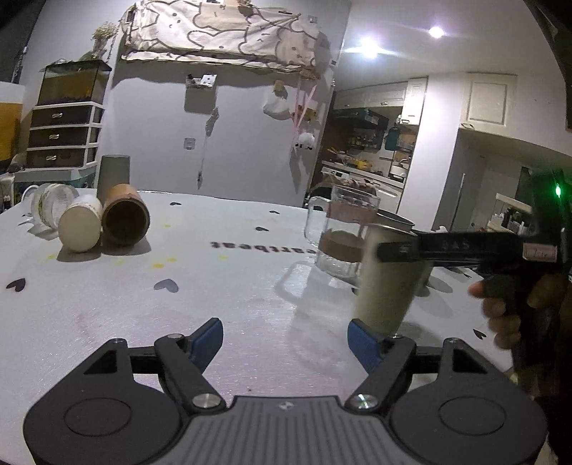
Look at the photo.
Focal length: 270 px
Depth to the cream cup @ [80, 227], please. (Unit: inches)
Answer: 10.6 in
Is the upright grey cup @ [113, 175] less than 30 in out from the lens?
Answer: yes
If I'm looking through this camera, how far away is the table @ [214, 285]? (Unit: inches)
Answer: 11.9 in
